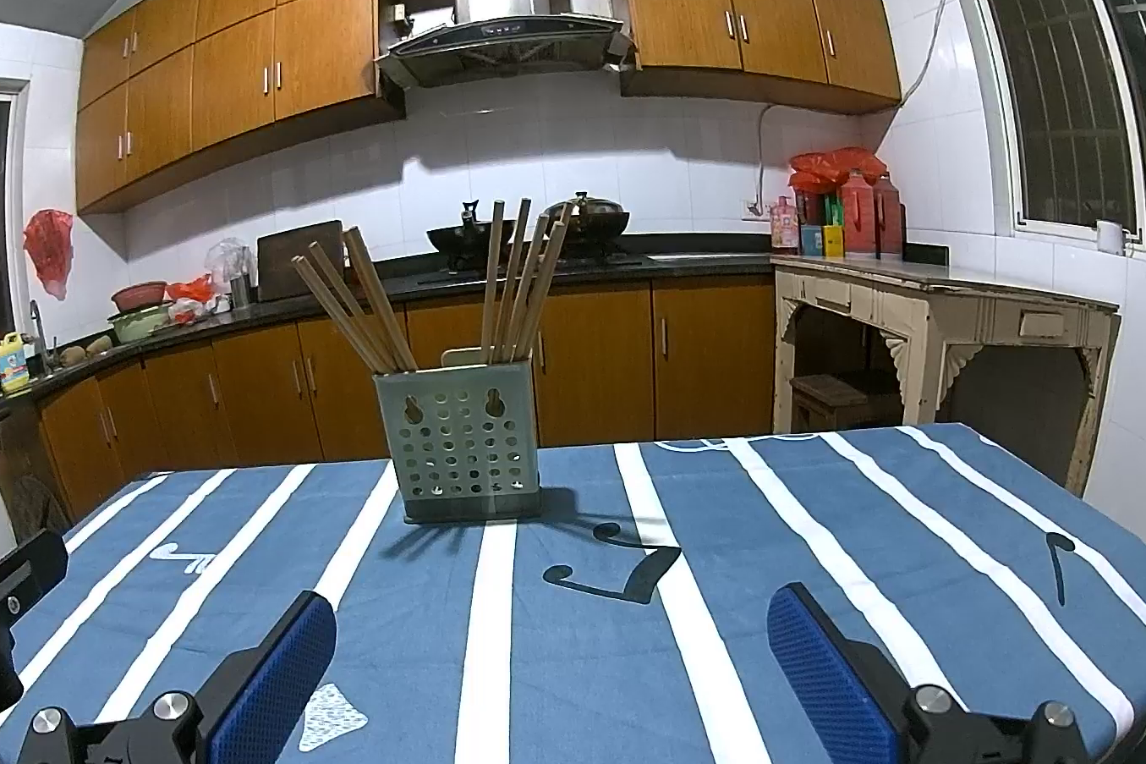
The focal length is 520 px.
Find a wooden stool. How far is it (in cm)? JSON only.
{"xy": [866, 398], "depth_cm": 119.2}
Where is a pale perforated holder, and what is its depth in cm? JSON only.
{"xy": [462, 421], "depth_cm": 42.7}
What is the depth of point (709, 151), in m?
1.840
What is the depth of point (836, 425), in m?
1.197
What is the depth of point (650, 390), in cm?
163.3
